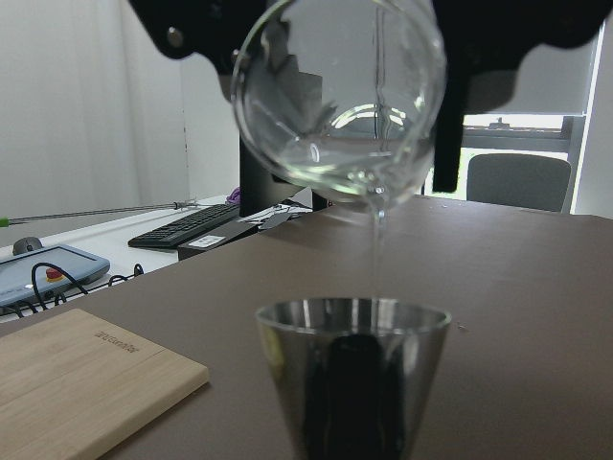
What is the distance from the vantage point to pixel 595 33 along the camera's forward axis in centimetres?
9.6

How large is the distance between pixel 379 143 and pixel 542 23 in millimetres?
44

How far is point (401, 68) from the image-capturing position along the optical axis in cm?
9.9

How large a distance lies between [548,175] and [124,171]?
2216 millimetres

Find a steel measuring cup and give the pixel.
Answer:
(351, 383)

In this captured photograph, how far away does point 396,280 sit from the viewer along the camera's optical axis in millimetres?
714

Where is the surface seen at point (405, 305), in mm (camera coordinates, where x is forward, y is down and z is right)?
(120, 20, 27)

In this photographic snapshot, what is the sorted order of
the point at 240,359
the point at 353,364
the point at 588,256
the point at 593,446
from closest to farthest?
the point at 353,364, the point at 593,446, the point at 240,359, the point at 588,256

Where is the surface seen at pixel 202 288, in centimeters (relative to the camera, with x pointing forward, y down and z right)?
(68.1, 8.6, -16.0)

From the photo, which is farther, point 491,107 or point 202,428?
point 202,428

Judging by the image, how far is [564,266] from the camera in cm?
76.9

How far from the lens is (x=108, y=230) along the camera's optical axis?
52.12 inches

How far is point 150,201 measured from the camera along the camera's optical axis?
8.395 ft

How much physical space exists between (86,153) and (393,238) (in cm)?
228.2

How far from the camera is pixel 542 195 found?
2.044 metres

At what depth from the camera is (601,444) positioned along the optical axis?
14.63 inches

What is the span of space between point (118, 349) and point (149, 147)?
85.34 inches

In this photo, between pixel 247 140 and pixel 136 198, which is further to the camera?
pixel 136 198

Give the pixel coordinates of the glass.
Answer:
[340, 105]
